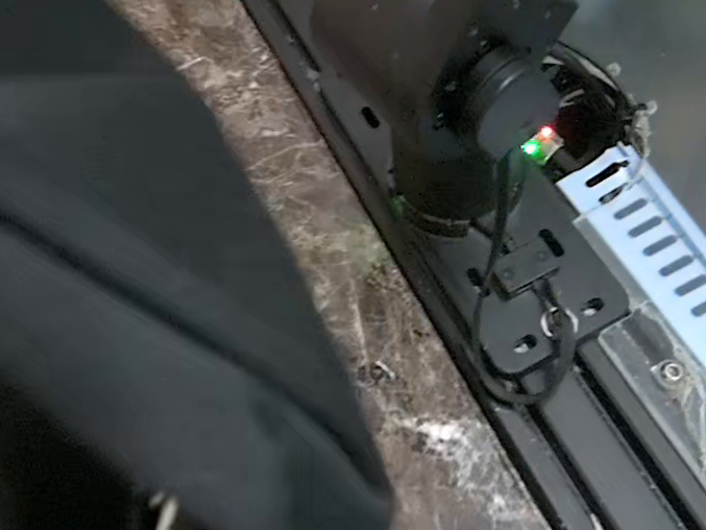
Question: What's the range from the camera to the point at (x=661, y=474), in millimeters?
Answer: Estimated at 303 mm.

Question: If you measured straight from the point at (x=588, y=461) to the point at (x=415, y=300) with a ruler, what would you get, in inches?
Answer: Around 4.1 in, point to point.

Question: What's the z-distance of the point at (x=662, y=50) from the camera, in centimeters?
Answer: It's 40.0 cm away.

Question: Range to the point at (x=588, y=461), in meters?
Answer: It's about 0.307 m away.

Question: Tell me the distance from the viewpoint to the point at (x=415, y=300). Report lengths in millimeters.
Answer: The depth is 350 mm.

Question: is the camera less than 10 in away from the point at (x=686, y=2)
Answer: No.

